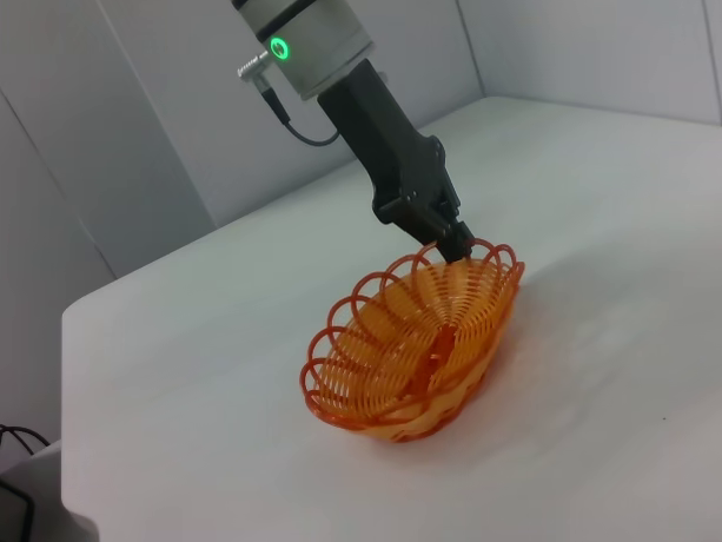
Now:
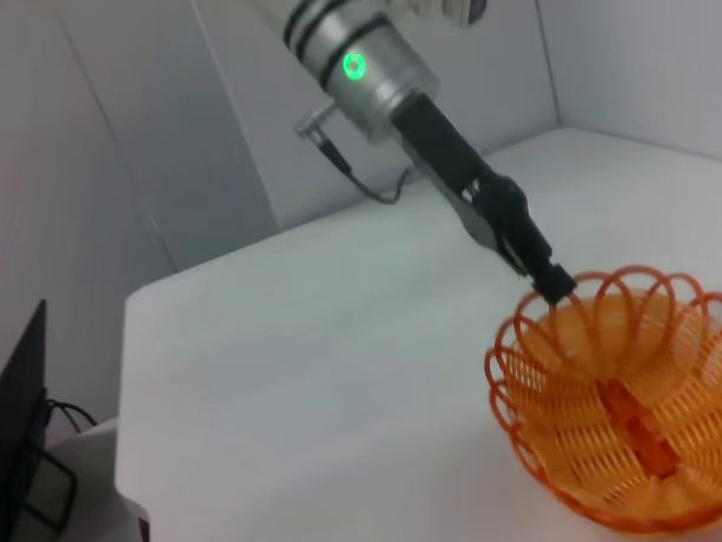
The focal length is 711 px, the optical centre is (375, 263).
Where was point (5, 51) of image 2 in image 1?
out of view
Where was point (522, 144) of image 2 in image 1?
[448, 117]
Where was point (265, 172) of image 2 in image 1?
[192, 169]
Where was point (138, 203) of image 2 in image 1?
[66, 214]
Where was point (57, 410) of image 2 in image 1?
[6, 435]
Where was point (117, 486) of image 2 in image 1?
[63, 502]
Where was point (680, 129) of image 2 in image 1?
[596, 87]
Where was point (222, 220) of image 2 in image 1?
[156, 223]
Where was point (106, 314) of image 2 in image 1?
[46, 331]
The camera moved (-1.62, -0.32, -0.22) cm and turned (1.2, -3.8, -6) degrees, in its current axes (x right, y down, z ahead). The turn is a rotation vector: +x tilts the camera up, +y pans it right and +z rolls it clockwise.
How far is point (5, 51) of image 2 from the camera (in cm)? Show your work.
In image 1: out of view, so can't triangulate
Depth ≈ 111.0 cm
